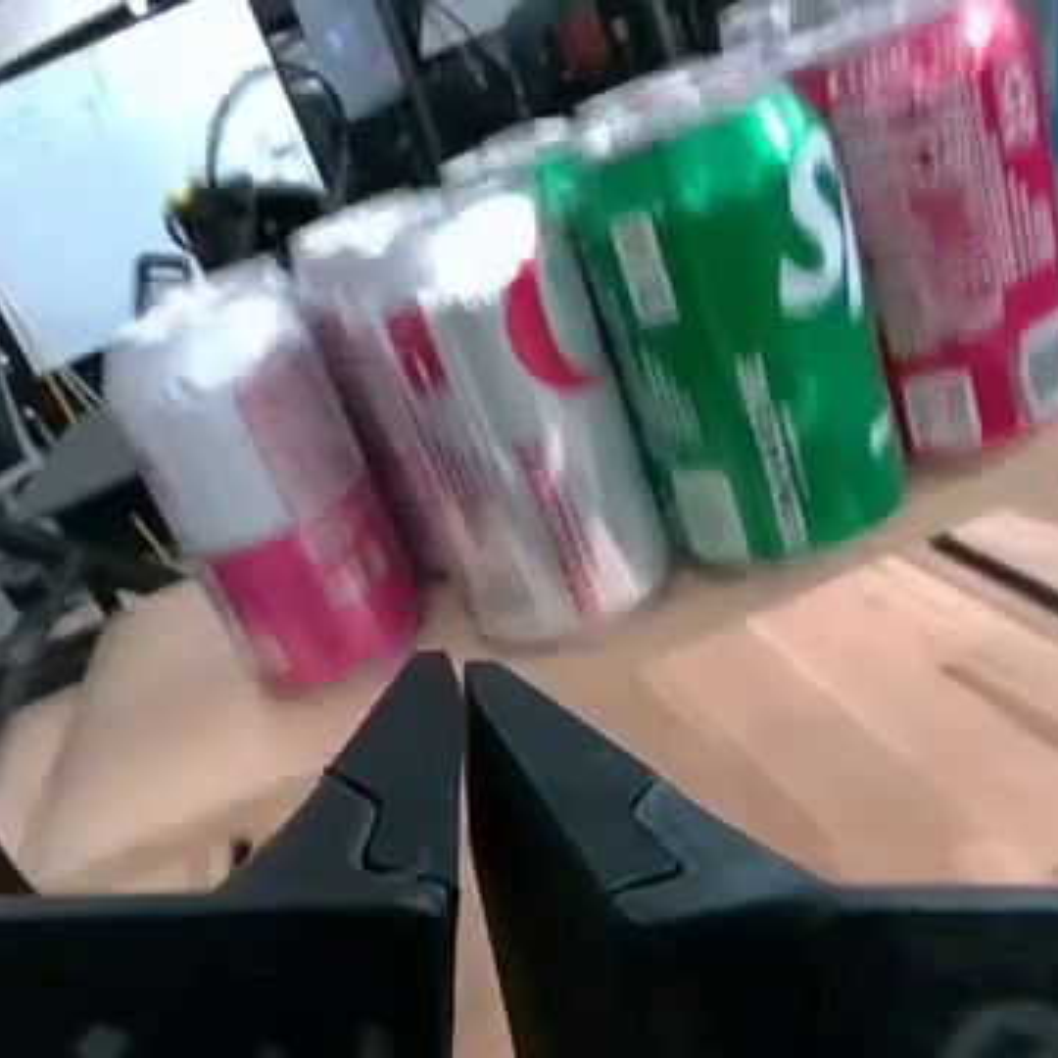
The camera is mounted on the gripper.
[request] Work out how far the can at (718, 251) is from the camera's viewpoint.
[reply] 8.8 inches.
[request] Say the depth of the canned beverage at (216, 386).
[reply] 10.5 inches.
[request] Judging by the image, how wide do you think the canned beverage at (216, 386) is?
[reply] 2.4 inches.
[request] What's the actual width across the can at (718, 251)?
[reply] 2.4 inches.
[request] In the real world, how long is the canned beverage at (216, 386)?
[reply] 4.9 inches.
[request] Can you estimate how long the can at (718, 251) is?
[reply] 4.9 inches.
